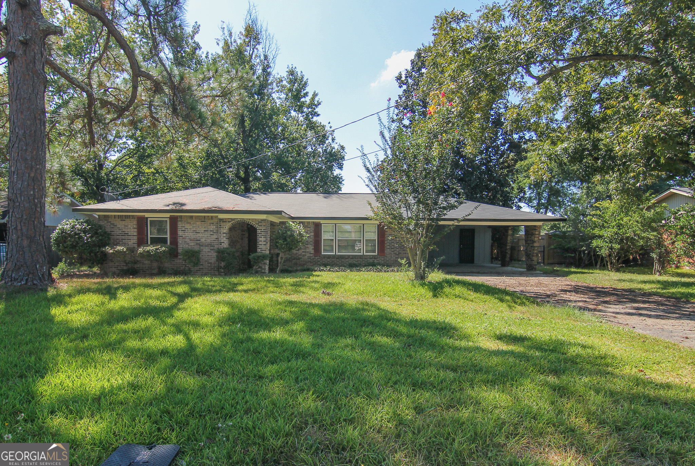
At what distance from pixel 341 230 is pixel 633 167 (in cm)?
1008

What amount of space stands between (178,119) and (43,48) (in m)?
3.30

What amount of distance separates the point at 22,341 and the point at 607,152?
12.5 metres

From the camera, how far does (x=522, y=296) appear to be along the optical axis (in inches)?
324

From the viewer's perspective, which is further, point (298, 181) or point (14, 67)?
point (298, 181)

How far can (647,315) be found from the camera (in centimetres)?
702

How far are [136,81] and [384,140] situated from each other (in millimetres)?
6914

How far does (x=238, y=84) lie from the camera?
10.0 m

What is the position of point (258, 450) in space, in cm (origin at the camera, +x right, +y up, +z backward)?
(-55, -133, -211)

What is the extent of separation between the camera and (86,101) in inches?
391

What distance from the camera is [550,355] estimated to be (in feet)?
12.9

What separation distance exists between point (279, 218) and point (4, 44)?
29.4ft

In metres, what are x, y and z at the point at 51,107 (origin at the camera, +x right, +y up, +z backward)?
(-14.35, 6.11, -16.75)

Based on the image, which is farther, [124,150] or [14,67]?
[124,150]

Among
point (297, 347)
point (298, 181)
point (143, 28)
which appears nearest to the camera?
point (297, 347)

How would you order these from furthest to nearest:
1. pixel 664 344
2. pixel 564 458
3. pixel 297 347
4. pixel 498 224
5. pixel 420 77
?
pixel 420 77 > pixel 498 224 > pixel 664 344 > pixel 297 347 > pixel 564 458

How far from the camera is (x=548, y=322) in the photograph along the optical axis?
19.1 ft

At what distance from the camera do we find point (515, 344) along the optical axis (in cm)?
440

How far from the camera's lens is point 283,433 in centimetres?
224

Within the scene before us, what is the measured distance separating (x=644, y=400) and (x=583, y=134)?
9.01 meters

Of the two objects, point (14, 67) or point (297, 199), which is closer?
point (14, 67)

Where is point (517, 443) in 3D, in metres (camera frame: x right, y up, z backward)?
(1.11, -1.38, -2.26)

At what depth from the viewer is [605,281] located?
12438mm
